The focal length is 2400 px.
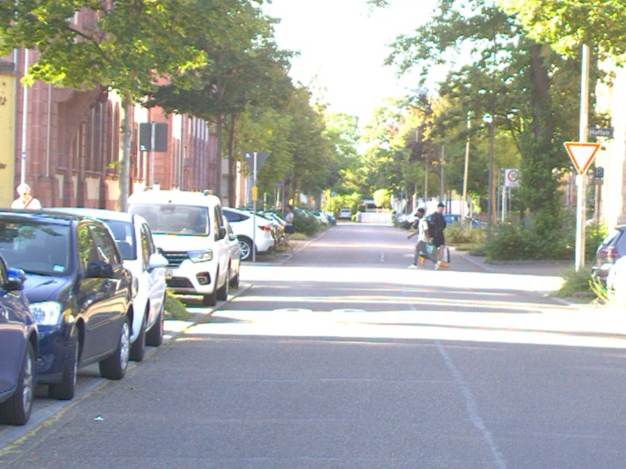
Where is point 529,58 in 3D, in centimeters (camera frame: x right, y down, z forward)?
(675, -547, 7493)

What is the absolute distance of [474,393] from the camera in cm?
2042

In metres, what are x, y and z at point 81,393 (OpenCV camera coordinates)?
(-1.80, 1.24, 18.67)

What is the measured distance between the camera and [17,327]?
49.8 ft

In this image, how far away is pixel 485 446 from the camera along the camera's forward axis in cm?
1568

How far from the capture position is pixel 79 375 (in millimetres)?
18487

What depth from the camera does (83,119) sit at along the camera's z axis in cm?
7648

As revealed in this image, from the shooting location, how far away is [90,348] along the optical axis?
18.6 meters

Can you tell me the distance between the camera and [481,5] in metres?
79.6

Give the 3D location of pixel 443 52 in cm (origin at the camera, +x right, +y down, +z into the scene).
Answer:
(429, -595, 7857)

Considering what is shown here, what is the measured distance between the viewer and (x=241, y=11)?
32799 mm

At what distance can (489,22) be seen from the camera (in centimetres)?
7611
